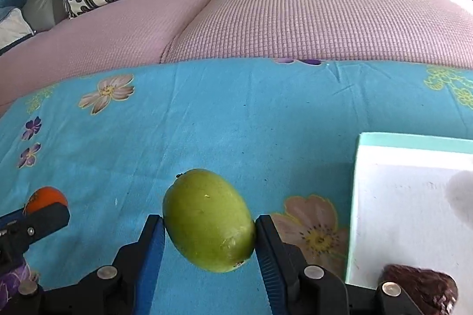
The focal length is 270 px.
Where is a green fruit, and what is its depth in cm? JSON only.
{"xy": [209, 224], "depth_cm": 10.6}
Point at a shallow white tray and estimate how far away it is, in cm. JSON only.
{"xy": [432, 216], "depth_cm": 13.8}
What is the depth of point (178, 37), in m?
0.47
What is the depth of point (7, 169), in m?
0.30
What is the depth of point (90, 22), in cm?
63.8
